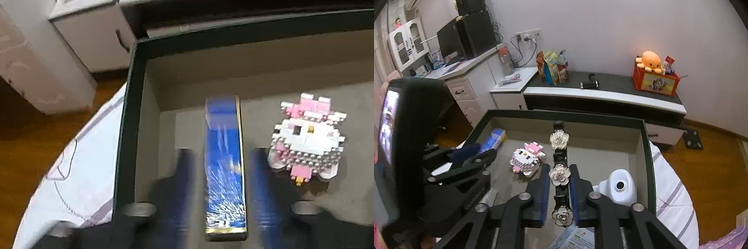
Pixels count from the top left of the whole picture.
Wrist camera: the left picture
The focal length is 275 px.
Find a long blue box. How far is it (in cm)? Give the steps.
Pixel: (225, 167)
Edges: (205, 168), (244, 168)
Span in pixels = 244 − 205 = 39 px
True span ≈ 1.6 cm
Depth = focal length × true span / span in pixels = 275 × 1.6 / 39 = 11.3 cm
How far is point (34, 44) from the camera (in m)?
0.794
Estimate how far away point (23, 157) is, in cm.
103.7
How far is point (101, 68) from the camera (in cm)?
113.2
